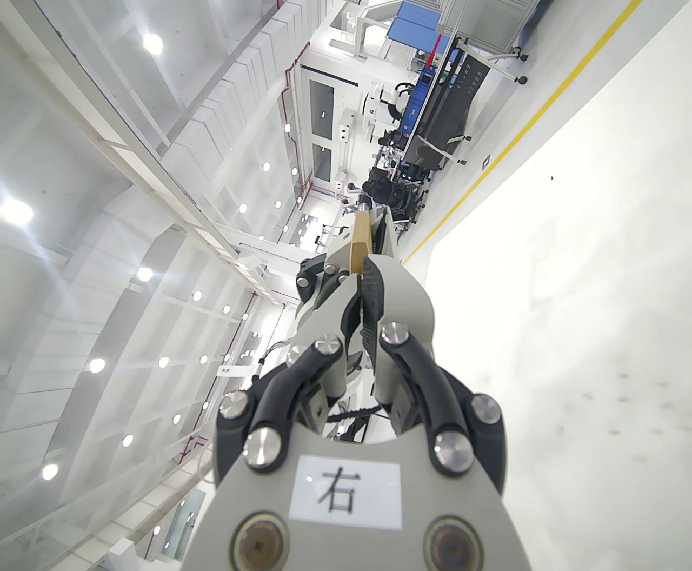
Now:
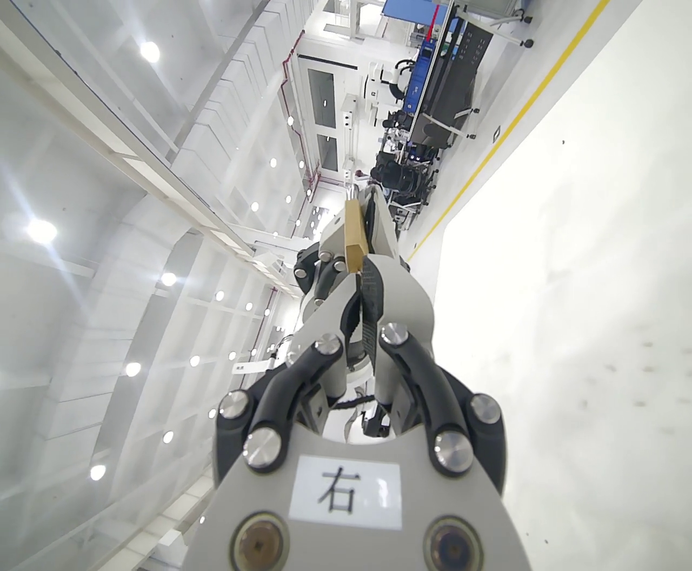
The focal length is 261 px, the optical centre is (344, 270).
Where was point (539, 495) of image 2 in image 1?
[512, 518]
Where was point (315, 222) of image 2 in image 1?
[303, 230]
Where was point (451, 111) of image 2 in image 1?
[444, 136]
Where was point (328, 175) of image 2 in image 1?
[320, 184]
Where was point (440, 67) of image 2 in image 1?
[437, 94]
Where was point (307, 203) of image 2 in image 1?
[297, 210]
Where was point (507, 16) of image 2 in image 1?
[504, 52]
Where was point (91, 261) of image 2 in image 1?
[66, 248]
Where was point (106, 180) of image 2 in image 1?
[91, 167]
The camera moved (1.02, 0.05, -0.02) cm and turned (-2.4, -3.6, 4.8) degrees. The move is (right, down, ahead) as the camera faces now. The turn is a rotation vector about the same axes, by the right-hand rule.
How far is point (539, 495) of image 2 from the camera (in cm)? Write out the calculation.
In image 1: (512, 518)
Lens distortion: too large to triangulate
Estimated depth ≈ 23.0 cm
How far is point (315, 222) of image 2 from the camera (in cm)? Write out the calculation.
In image 1: (303, 230)
Lens distortion: small
With the camera's turn undone = (303, 230) rotated by (2.4, 3.6, -4.8) degrees = (316, 222)
Parallax in x = 316 − 315 = 1 px, too small to triangulate
Estimated depth ≈ 804.9 cm
